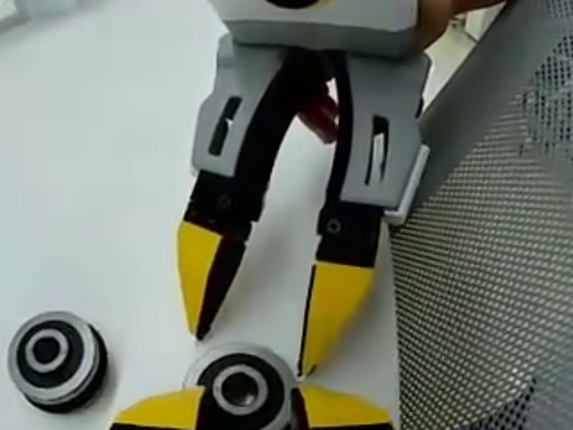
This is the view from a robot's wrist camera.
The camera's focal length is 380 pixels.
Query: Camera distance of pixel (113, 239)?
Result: Depth: 0.193 meters.
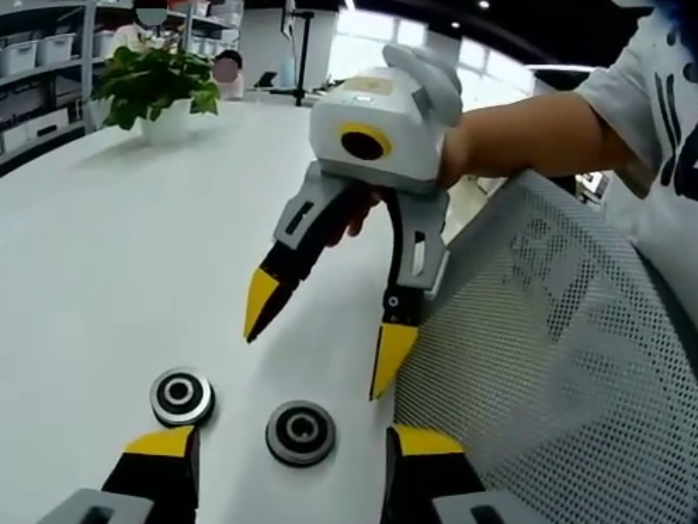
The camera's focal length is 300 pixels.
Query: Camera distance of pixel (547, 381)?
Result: Depth: 0.150 meters.
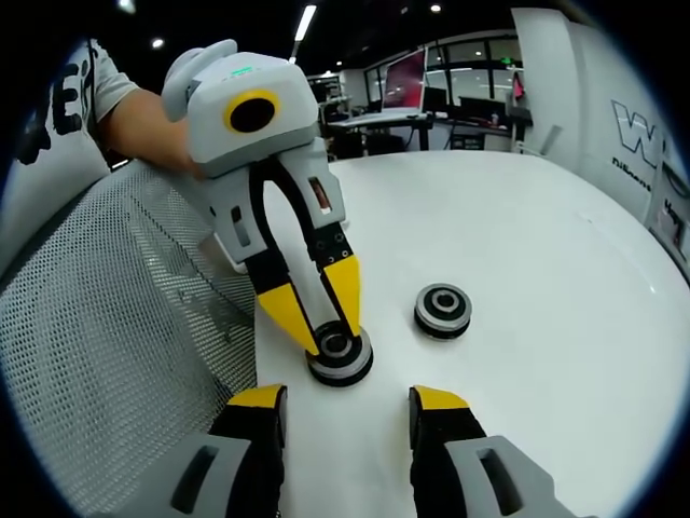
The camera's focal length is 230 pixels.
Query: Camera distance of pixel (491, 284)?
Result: Depth: 0.175 meters.
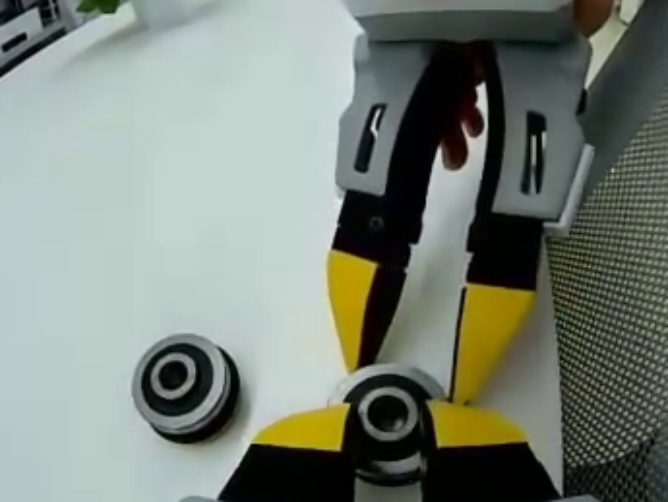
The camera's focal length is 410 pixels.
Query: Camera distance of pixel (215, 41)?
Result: Depth: 0.505 meters.
